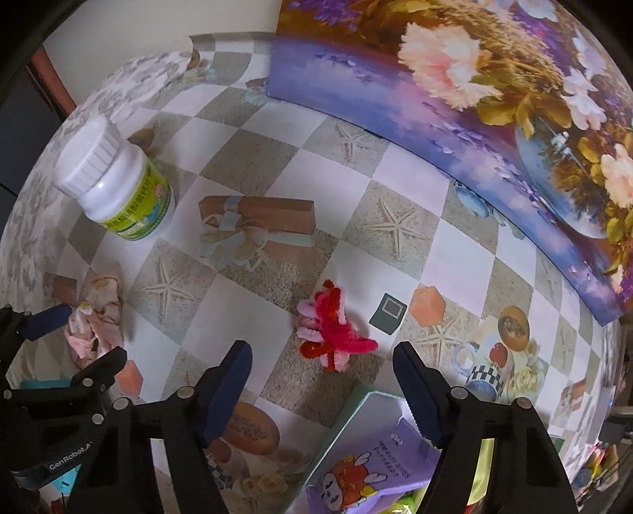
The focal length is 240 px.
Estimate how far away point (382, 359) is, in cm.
15.9
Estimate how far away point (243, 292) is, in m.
0.16
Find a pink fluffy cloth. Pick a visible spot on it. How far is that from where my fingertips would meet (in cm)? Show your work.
Where the fingertips would meet: pixel (322, 345), depth ≈ 12.9 cm
Pink fluffy cloth: pixel (330, 336), depth ≈ 13.8 cm
Forward = object depth - fingertip depth = 13.8 - 12.9 = 0.9 cm
Right of the fingertips ≈ 0.5 cm
Down from the fingertips ≈ -0.3 cm
Total distance = √(forward² + right² + down²) = √(0.9² + 0.5² + (-0.3)²) = 1.1 cm
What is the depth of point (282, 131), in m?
0.19
